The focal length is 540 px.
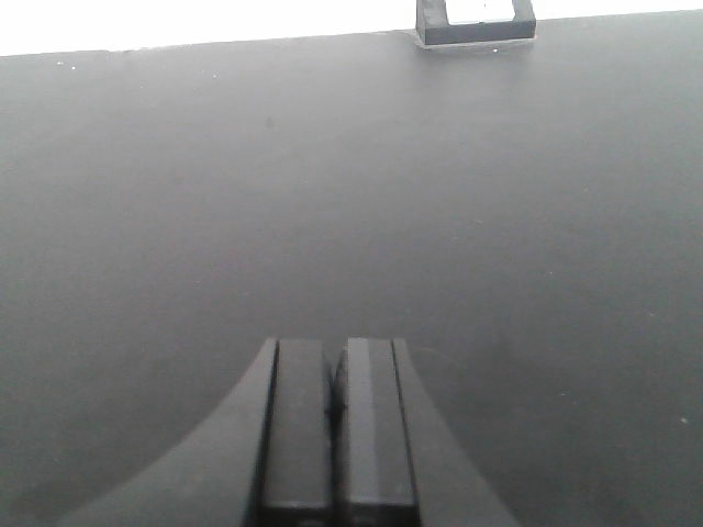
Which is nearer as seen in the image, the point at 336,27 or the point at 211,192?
the point at 211,192

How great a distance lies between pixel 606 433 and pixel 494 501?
20.1 centimetres

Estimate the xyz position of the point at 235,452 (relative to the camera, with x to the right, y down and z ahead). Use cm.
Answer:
(-1.5, 3.0, 7.7)

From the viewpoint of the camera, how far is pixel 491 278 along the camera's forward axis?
332mm

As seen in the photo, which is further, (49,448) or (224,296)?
(224,296)

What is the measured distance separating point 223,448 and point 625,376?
24.5 cm

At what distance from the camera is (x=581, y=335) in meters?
0.29

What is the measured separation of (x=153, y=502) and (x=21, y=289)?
34.3cm

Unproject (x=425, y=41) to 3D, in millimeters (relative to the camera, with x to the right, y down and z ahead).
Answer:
(115, -263, 721)

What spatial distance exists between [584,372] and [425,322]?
83mm

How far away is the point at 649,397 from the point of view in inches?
9.97

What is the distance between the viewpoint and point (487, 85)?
60.1cm

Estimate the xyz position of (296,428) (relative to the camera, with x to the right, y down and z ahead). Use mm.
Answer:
(-7, 31, 88)

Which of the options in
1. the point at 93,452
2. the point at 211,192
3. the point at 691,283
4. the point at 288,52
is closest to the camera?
the point at 93,452

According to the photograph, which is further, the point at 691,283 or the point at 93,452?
the point at 691,283

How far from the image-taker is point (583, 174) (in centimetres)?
42.8

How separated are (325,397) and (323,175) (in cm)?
37.3

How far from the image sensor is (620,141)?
0.47 meters

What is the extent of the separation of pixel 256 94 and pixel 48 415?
0.45 m

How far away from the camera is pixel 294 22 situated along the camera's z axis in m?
0.82

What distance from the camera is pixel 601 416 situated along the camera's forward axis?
247mm

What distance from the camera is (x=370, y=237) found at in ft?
1.24

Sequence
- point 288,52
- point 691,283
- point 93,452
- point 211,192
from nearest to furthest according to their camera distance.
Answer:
point 93,452, point 691,283, point 211,192, point 288,52
